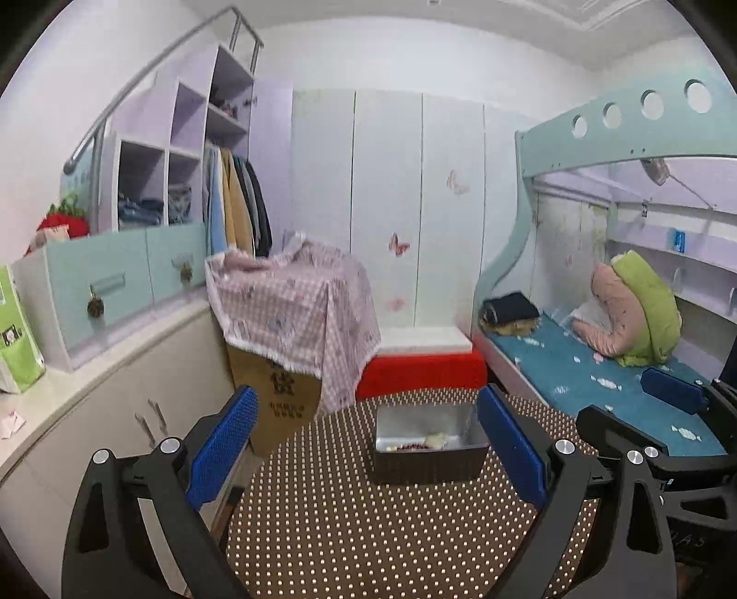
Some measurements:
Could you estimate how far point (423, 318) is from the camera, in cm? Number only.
177.4
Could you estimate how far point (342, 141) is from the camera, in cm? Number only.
145.0
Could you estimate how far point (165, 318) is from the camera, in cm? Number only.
75.8
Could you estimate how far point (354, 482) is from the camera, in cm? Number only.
32.7
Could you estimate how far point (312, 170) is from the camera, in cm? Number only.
149.4
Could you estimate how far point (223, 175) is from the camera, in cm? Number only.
100.5
